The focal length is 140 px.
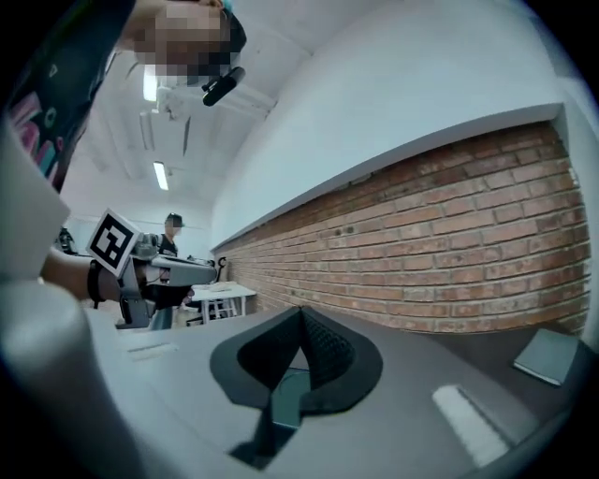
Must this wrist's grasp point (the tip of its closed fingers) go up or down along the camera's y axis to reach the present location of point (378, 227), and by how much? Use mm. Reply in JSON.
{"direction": "up", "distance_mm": 97}

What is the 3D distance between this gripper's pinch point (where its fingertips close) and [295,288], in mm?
865

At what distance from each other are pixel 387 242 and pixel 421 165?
0.344 m

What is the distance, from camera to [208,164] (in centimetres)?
244.9

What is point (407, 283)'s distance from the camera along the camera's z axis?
0.446 meters

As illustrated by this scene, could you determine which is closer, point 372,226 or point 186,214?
point 372,226

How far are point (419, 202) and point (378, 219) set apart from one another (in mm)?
178

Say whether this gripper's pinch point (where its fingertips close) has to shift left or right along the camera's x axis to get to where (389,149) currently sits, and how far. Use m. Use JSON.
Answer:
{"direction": "right", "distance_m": 0.317}

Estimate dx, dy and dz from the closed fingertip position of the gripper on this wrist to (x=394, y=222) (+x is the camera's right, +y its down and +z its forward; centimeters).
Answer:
(38.0, -11.7, 39.8)

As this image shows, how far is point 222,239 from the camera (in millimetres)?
2241

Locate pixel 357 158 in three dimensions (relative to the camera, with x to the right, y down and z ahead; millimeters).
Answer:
(225, -317, 496)

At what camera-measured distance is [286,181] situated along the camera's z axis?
0.867 metres

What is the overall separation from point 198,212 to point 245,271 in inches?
127.08

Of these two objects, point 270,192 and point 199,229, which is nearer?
point 270,192

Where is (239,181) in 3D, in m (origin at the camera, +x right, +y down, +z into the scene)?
(-0.851, -0.769, 1.764)

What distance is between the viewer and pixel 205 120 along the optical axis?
149.4cm

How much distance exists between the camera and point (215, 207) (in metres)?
3.365

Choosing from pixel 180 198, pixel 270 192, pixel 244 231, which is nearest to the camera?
pixel 270 192

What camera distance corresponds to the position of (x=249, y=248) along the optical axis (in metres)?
1.571

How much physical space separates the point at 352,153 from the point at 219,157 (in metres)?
2.855

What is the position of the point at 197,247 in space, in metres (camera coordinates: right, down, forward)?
(-2.891, 0.263, 3.427)

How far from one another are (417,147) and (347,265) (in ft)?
1.859

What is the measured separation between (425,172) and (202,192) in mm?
4608

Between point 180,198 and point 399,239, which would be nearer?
point 399,239

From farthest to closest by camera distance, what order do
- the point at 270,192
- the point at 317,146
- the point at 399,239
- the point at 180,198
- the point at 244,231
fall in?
the point at 180,198
the point at 244,231
the point at 270,192
the point at 317,146
the point at 399,239

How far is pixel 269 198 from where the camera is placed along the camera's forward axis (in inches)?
40.44

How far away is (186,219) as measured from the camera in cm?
332.6
